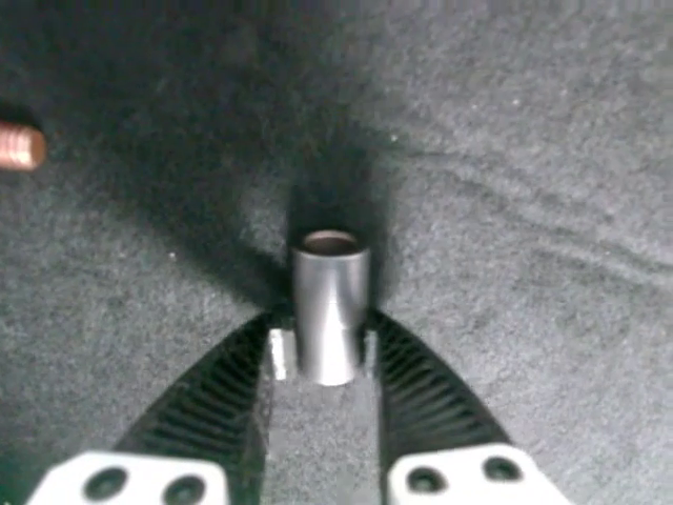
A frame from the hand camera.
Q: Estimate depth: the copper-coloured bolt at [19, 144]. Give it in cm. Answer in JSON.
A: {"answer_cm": 10.4}
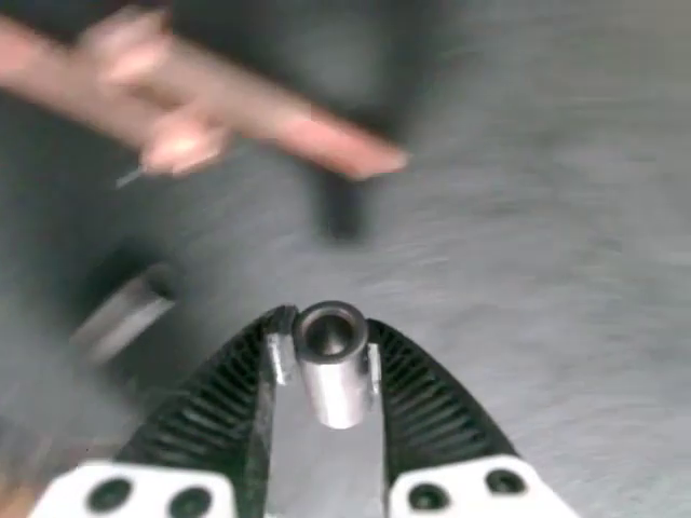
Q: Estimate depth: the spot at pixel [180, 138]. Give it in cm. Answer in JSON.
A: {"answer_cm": 13.1}
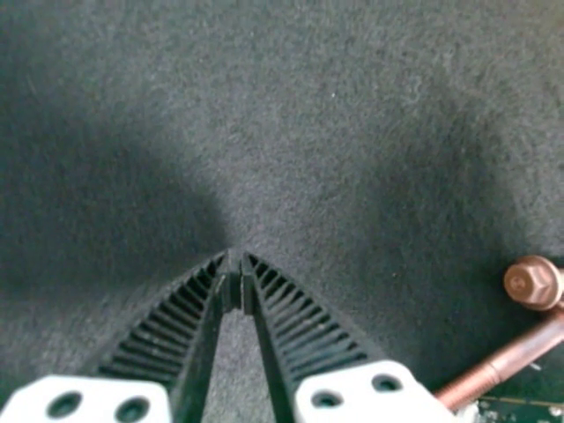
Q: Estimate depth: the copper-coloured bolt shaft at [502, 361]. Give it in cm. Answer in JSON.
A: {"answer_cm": 14.8}
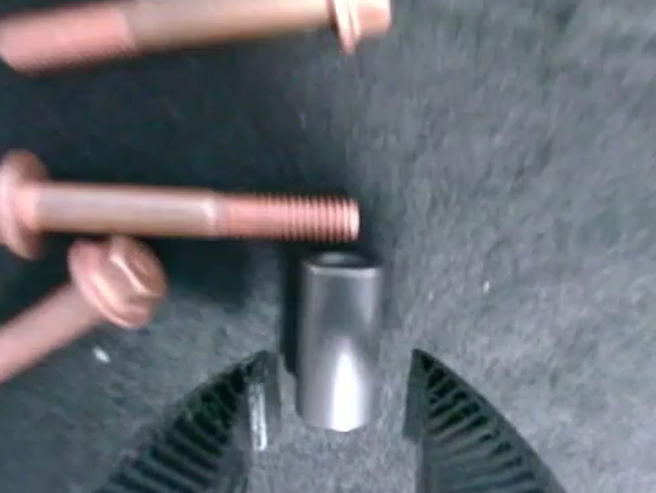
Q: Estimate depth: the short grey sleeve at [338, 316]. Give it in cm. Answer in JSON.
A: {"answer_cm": 12.3}
